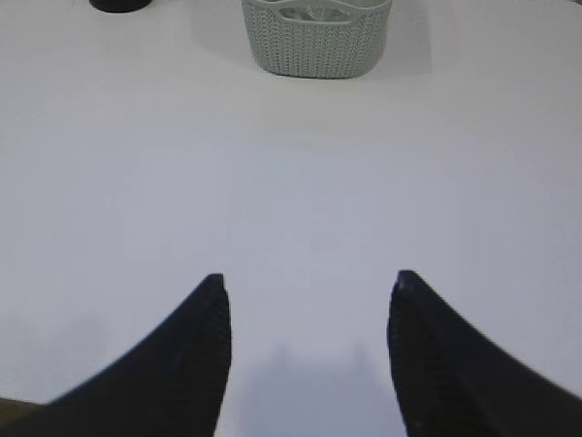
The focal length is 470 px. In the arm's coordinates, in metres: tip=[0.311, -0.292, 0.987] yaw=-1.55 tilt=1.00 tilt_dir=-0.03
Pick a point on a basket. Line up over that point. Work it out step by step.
Basket: at (315, 29)
Spot straight below the gripper: (277, 412)
Error right in the image ≈ 0.028 m
Error up in the image ≈ 0.319 m
Image right, in the arm's axes = (cos(yaw), sin(yaw)) = (cos(-1.55), sin(-1.55)) = (0.021, -1.000)
Image up, in the arm's axes = (-sin(yaw), cos(yaw)) = (1.000, 0.021)
Move = error right * image right + error up * image up = 0.028 * (0.021, -1.000) + 0.319 * (1.000, 0.021) = (0.320, -0.021) m
New position = tip + move = (0.311, -0.292) + (0.320, -0.021) = (0.631, -0.313) m
Distance to move = sqrt(0.320^2 + (-0.021)^2) = 0.321 m
Lined up before the move (within 0.02 m)? 0.321 >= 0.02, so no
